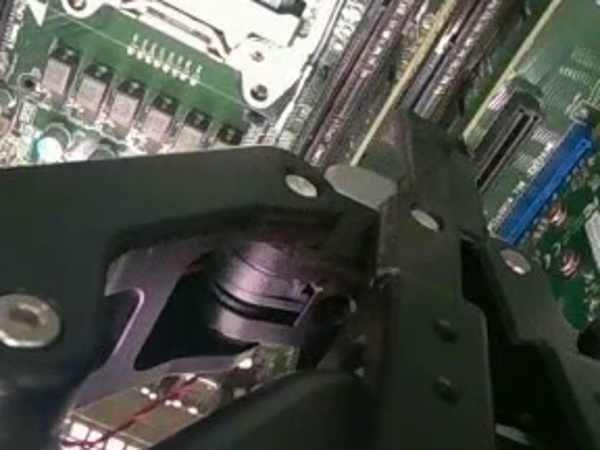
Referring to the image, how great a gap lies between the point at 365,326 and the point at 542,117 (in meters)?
0.147

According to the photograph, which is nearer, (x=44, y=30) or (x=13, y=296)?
(x=13, y=296)

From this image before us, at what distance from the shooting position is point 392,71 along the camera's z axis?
0.229 m

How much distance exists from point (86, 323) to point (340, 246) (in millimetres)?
51

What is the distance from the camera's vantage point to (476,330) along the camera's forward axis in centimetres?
9.9

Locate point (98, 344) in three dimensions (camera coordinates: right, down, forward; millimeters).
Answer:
(-18, 11, 78)

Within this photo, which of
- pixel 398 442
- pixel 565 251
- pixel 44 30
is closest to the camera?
pixel 398 442

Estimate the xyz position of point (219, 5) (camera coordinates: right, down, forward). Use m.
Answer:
(-0.021, -0.059, 0.221)

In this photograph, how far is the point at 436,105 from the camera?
233 millimetres

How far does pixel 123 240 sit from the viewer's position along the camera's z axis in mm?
92

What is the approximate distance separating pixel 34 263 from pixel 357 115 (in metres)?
0.165

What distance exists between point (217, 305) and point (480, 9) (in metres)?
0.135

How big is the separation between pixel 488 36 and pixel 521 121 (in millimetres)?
25

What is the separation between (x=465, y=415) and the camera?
0.083 meters

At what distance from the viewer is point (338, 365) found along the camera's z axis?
0.327 ft

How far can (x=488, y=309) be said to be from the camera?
120mm

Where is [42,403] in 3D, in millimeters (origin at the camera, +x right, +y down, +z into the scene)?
(-22, 15, 72)

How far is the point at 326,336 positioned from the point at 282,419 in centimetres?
3.6

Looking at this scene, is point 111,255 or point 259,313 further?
point 259,313

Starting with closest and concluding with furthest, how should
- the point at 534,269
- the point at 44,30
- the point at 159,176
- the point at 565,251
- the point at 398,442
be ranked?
the point at 398,442, the point at 159,176, the point at 534,269, the point at 565,251, the point at 44,30

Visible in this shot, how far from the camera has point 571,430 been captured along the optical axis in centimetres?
9.0

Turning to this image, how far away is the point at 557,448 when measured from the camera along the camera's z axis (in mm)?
92

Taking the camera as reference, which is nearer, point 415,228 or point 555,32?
point 415,228
